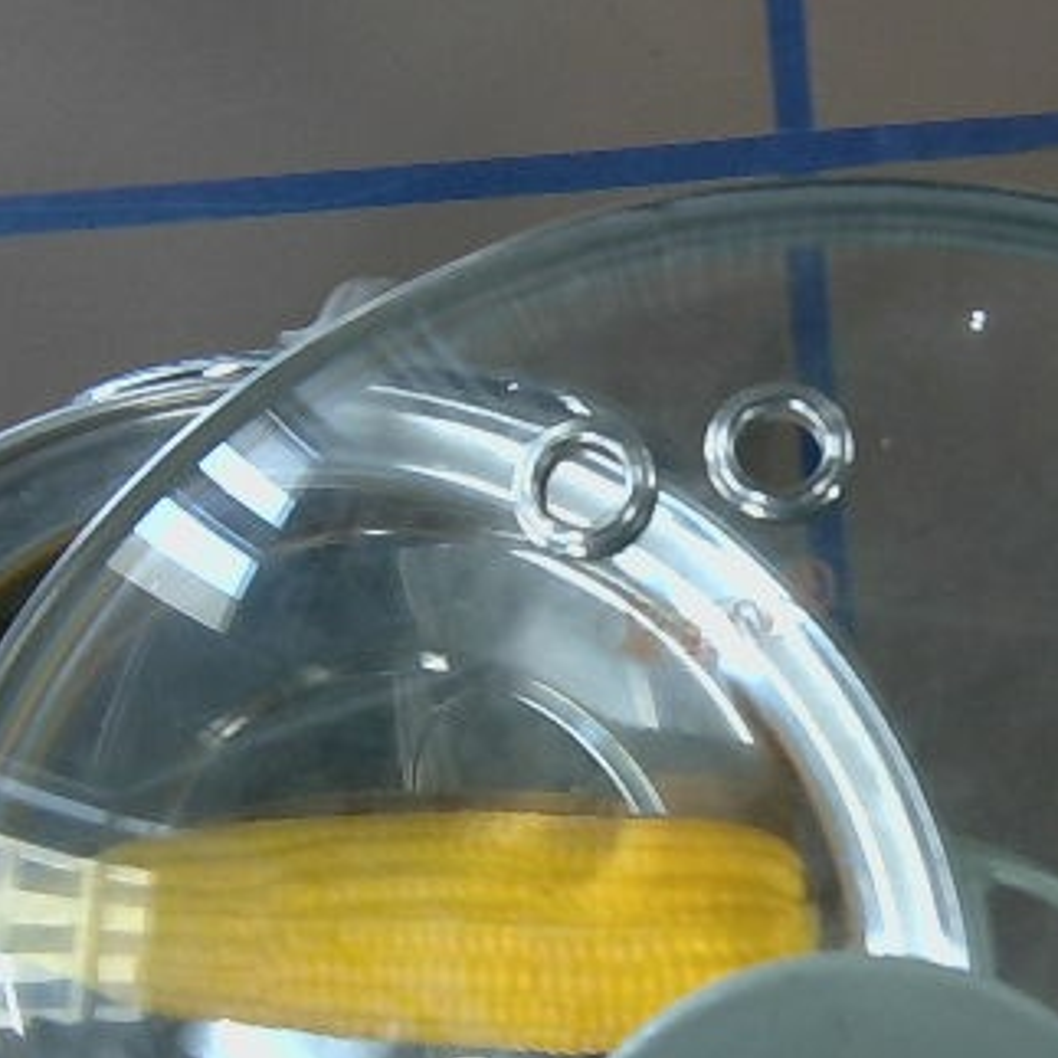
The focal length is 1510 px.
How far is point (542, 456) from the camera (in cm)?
22.0
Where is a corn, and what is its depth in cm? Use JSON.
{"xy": [440, 928], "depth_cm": 25.9}
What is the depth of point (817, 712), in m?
0.256
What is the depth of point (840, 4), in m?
0.391
